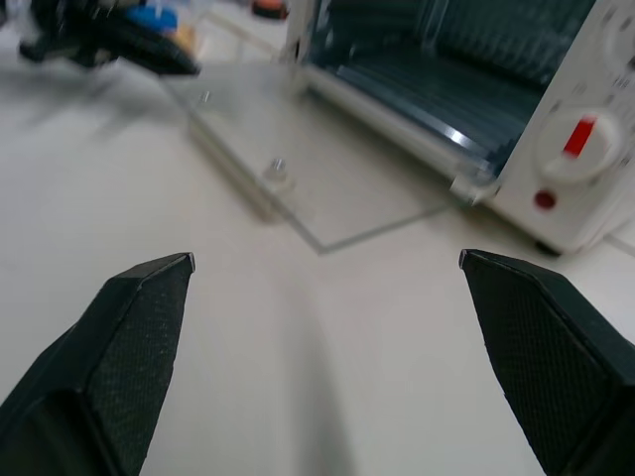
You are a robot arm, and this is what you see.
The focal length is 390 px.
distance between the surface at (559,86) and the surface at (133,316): 10.4 in
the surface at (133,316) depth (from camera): 2.7 in
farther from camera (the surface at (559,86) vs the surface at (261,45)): the surface at (261,45)
